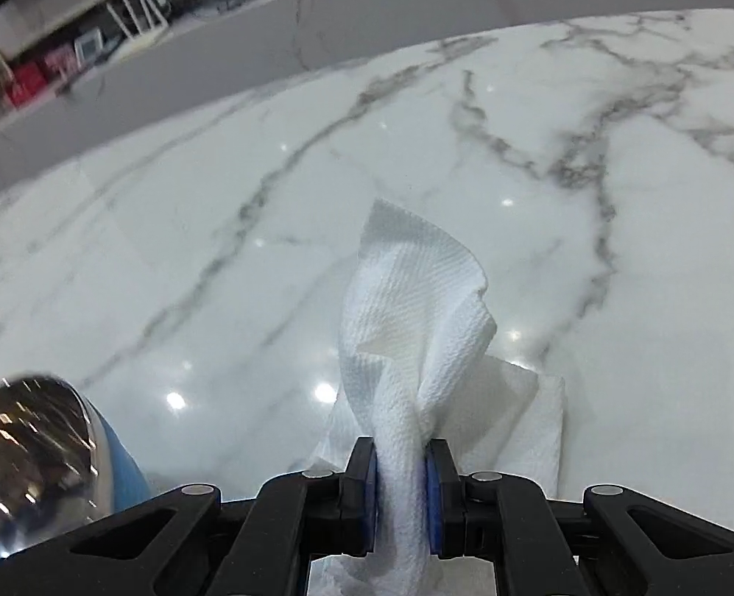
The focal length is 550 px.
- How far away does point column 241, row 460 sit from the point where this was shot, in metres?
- roughly 0.211 metres
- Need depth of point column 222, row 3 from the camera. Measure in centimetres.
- roughly 139.1 centimetres
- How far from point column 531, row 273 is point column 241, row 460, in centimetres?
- roughly 14.4 centimetres
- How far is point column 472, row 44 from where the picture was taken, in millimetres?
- roughly 418 millimetres
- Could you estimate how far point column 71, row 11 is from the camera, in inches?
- roughly 59.4 inches
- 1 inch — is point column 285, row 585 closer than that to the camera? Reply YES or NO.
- NO
